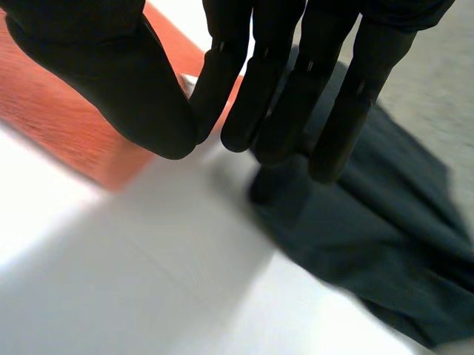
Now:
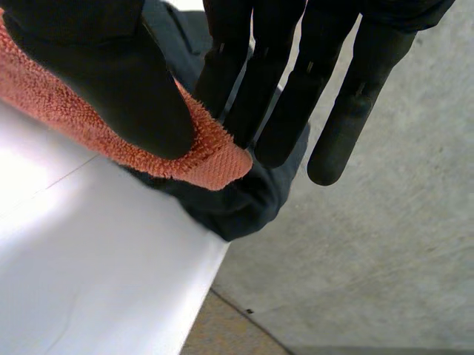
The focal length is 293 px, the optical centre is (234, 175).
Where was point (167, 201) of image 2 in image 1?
[346, 295]
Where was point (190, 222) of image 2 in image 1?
[375, 321]
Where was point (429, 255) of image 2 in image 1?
out of view
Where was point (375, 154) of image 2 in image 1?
out of view
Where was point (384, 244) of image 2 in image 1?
out of view
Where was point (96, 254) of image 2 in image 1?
out of view
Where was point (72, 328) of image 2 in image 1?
out of view
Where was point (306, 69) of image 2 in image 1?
on the gripper
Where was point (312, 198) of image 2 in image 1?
hidden
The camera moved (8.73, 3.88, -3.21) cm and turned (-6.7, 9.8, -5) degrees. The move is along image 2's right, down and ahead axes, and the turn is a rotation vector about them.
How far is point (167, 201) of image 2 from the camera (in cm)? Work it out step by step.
Match in image 1: (346, 295)
Lens distortion: small
Without the rotation = (346, 295) rotated by (6.7, -9.8, 5) degrees = (280, 259)
Parallax in x = 280 - 167 = 113 px
Pixels from centre = 280 - 234 = 46 px
Depth = (focal length × move right - pixels from centre × move ahead) / parallax = (293 × 8.73 - 46 × (-3.21)) / 113 = (2557.89 - (-147.66)) / 113 = 2705.55 / 113 = 23.9 cm
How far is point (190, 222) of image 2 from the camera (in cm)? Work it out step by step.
Match in image 1: (375, 321)
Lens distortion: small
Without the rotation = (375, 321) rotated by (6.7, -9.8, 5) degrees = (302, 282)
Parallax in x = 302 - 190 = 112 px
Pixels from centre = 302 - 234 = 68 px
Depth = (focal length × move right - pixels from centre × move ahead) / parallax = (293 × 8.73 - 68 × (-3.21)) / 112 = (2557.89 - (-218.28)) / 112 = 2776.17 / 112 = 24.8 cm
